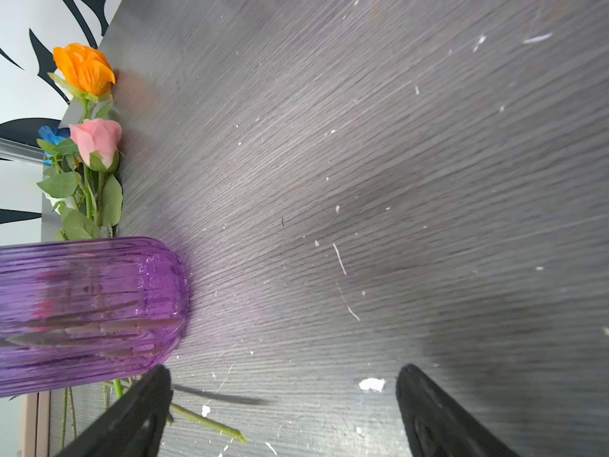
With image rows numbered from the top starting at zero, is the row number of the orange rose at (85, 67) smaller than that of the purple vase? yes
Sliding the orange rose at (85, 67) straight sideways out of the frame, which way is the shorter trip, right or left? left
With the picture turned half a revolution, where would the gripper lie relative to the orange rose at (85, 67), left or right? left
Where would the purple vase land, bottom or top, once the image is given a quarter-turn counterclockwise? bottom
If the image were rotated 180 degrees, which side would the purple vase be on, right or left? right
